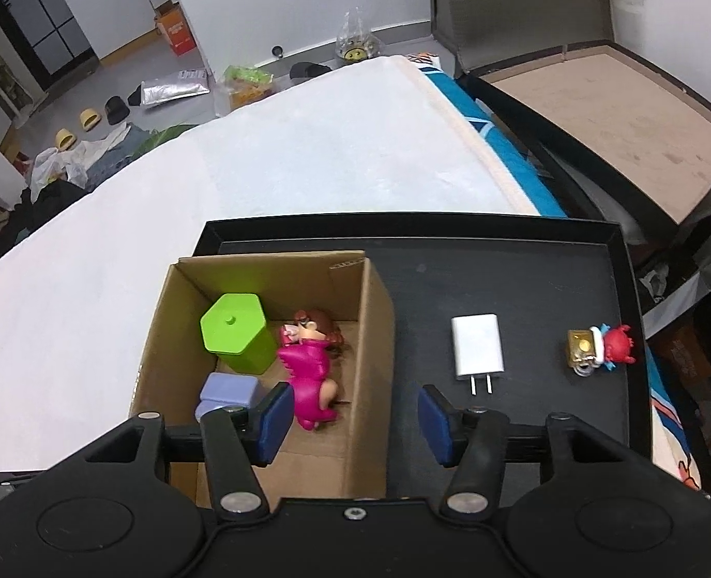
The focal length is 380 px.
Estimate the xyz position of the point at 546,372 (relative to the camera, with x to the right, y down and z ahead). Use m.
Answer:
(0.156, 0.067, 0.282)

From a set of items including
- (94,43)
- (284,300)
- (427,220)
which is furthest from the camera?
(94,43)

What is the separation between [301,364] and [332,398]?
38 mm

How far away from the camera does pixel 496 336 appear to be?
285 mm

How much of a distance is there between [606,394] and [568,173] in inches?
10.62

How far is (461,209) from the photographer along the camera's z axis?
36.9 centimetres

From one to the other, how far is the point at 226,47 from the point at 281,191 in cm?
117.1

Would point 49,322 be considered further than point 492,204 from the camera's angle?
Yes

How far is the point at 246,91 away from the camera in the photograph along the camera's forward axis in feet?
3.904

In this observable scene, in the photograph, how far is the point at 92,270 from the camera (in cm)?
42.3

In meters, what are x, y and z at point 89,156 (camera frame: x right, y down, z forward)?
(-1.175, -0.596, 1.333)

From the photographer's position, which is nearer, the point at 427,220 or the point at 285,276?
the point at 285,276

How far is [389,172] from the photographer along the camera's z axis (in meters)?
0.407

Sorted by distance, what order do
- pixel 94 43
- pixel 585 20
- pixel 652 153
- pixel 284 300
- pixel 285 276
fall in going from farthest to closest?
pixel 94 43
pixel 585 20
pixel 652 153
pixel 284 300
pixel 285 276

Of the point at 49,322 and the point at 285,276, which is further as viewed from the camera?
the point at 49,322

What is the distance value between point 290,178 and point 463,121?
216 millimetres

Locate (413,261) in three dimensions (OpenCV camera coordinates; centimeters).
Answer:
(5.3, -2.6, 35.0)

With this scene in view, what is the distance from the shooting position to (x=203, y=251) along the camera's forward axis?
0.378 m

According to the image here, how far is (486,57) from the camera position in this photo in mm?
554

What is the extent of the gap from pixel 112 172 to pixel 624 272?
62.33 inches

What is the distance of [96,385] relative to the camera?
34.6 cm

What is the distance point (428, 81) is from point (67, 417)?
0.618 metres

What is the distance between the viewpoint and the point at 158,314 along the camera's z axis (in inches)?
10.05
